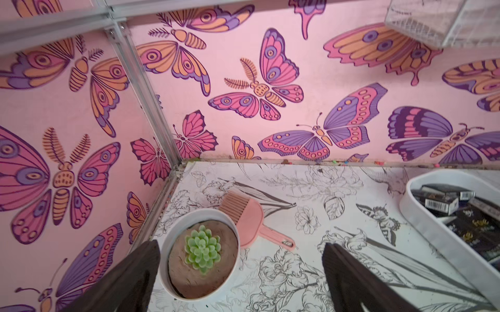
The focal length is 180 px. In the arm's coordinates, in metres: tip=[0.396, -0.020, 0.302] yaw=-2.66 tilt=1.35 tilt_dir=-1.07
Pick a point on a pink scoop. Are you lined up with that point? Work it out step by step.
Pink scoop: at (250, 226)
Going straight down, the gripper lands: below the picture
Error right in the picture ≈ -0.008 m
Error up in the picture ≈ 0.163 m
Picture right, in the arm's axes = (cos(yaw), sin(yaw)) = (cos(-2.66), sin(-2.66)) = (-0.886, -0.463)
Picture up, in the arm's axes = (-sin(yaw), cos(yaw)) = (0.463, -0.886)
Move = error right × picture right + error up × picture up = -0.008 × (-0.886, -0.463) + 0.163 × (0.463, -0.886) = (0.083, -0.141) m
Goal = tip + move = (0.396, -0.020) + (0.083, -0.141) = (0.479, -0.161) m
Length of the move = √(0.083² + (-0.141)²) = 0.164 m
Lined up (within 0.02 m)? 0.164 ≥ 0.02, so no
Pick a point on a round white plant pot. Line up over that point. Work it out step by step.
Round white plant pot: at (202, 215)
Going straight down, the gripper lands: below the picture
Error right in the picture ≈ -0.093 m
Error up in the picture ≈ 0.140 m
Picture right, in the arm's axes = (cos(yaw), sin(yaw)) = (cos(-2.66), sin(-2.66)) = (-0.886, -0.463)
Picture up, in the arm's axes = (-sin(yaw), cos(yaw)) = (0.463, -0.886)
Move = error right × picture right + error up × picture up = -0.093 × (-0.886, -0.463) + 0.140 × (0.463, -0.886) = (0.147, -0.081) m
Goal = tip + move = (0.396, -0.020) + (0.147, -0.081) = (0.543, -0.101) m
Length of the move = √(0.147² + (-0.081)²) = 0.168 m
Lined up before the move (within 0.02 m)? 0.168 ≥ 0.02, so no
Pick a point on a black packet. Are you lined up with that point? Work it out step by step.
Black packet: at (441, 205)
Going straight down, the gripper lands: below the picture
Error right in the picture ≈ 0.357 m
Error up in the picture ≈ 0.153 m
Picture right, in the arm's axes = (cos(yaw), sin(yaw)) = (cos(-2.66), sin(-2.66)) = (-0.886, -0.463)
Picture up, in the arm's axes = (-sin(yaw), cos(yaw)) = (0.463, -0.886)
Move = error right × picture right + error up × picture up = 0.357 × (-0.886, -0.463) + 0.153 × (0.463, -0.886) = (-0.245, -0.301) m
Goal = tip + move = (0.396, -0.020) + (-0.245, -0.301) = (0.151, -0.321) m
Length of the move = √((-0.245)² + (-0.301)²) = 0.388 m
Lined up (within 0.02 m)? 0.388 ≥ 0.02, so no
